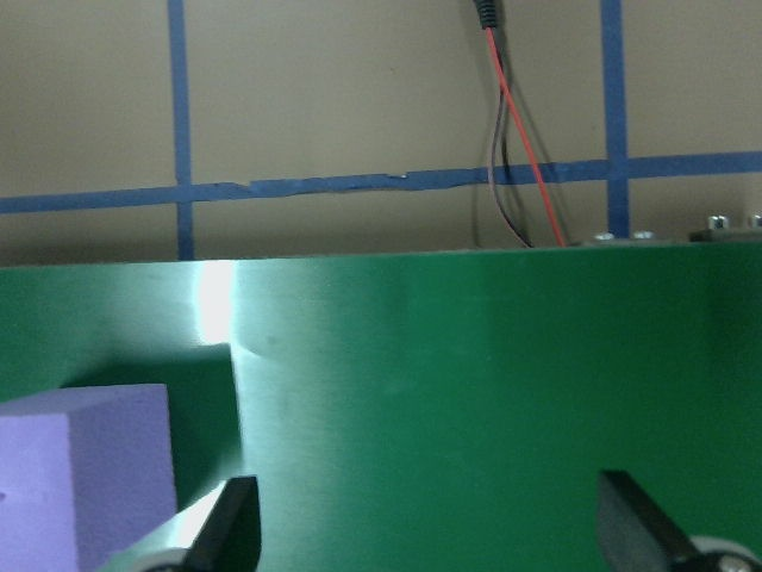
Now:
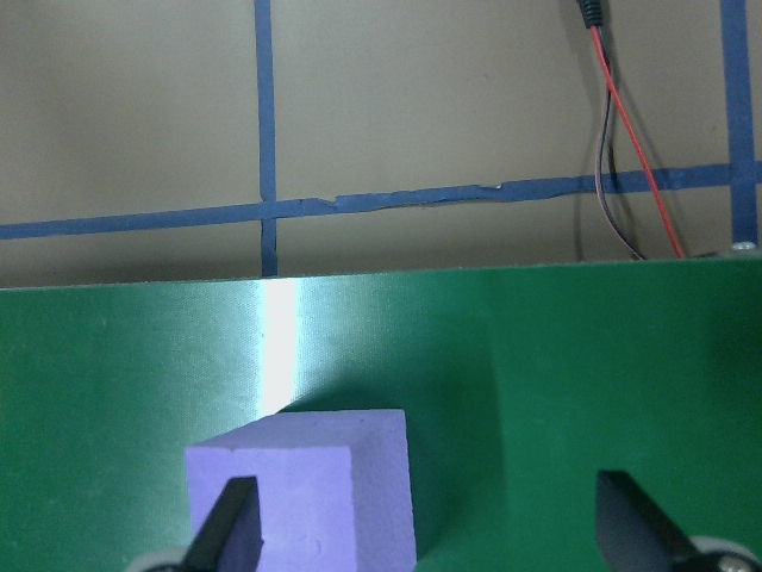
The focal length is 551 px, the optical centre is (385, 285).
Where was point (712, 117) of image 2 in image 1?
[592, 117]
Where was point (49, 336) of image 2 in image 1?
out of view
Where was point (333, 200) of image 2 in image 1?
[248, 185]
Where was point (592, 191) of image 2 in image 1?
[486, 182]
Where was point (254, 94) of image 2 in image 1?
[167, 77]
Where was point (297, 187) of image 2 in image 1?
[212, 172]
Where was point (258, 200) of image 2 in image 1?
[173, 184]
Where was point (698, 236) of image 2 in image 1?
[578, 225]
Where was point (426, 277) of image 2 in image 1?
[326, 262]
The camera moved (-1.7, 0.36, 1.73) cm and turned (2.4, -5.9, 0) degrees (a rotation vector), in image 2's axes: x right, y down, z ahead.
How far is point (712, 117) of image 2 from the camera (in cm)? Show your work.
Match in image 1: (592, 117)
Lens distortion: small
Corrected for the turn = (592, 117) rotated by (-2.4, 5.9, 0) degrees = (657, 135)
Parallax in x = 657 - 712 = -55 px
Pixels from centre = 657 - 385 = 272 px
Depth = (focal length × move right - pixels from centre × move ahead) / parallax = (551 × (-1.7) - 272 × 1.73) / (-55) = (-936.7 - 470.56) / (-55) = -1407.26 / (-55) = 25.6 cm
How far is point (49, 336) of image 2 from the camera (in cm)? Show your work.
Match in image 1: out of view, so can't triangulate
Depth by eye ≈ 27.4 cm
